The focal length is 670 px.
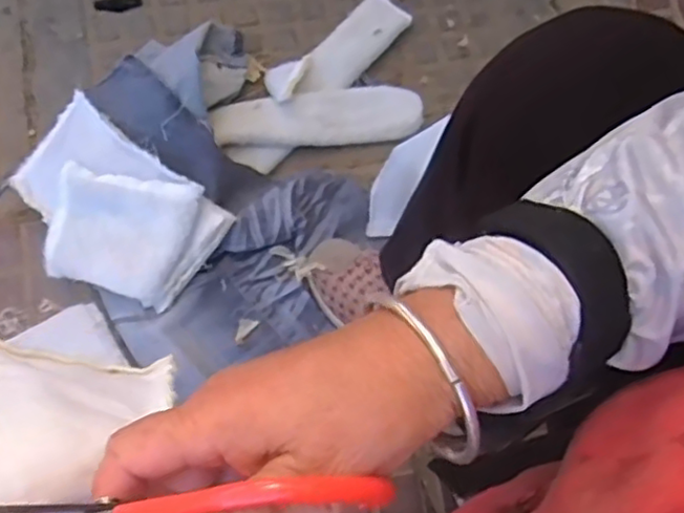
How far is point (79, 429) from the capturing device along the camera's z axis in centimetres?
23.4

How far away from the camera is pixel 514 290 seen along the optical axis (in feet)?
0.739

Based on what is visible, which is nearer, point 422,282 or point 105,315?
point 422,282

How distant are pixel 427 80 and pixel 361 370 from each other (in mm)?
611

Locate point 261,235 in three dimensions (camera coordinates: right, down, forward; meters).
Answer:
(-0.080, -0.020, 0.652)

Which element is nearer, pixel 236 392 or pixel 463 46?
pixel 236 392

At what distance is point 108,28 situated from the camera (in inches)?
29.39

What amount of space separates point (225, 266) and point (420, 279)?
437 millimetres

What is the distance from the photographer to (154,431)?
209 mm

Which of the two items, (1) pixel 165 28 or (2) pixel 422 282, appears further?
(1) pixel 165 28

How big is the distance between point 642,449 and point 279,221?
467 mm

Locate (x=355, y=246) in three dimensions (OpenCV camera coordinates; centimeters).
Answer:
(1.0, -0.9, 65.9)

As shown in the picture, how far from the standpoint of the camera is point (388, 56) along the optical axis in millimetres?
785

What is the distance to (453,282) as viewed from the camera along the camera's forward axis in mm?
229

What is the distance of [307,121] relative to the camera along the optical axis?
69.9 centimetres

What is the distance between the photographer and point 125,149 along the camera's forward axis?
608 millimetres

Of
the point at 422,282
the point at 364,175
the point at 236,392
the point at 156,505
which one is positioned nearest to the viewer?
the point at 156,505

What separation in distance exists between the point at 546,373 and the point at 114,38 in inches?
26.55

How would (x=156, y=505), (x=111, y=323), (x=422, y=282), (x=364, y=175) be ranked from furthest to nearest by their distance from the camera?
1. (x=364, y=175)
2. (x=111, y=323)
3. (x=422, y=282)
4. (x=156, y=505)

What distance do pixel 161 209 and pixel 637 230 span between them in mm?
459

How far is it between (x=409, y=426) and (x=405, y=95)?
22.35 inches

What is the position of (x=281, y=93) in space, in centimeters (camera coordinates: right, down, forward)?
(-6.6, -16.9, 70.7)

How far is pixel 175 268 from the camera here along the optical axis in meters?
0.613
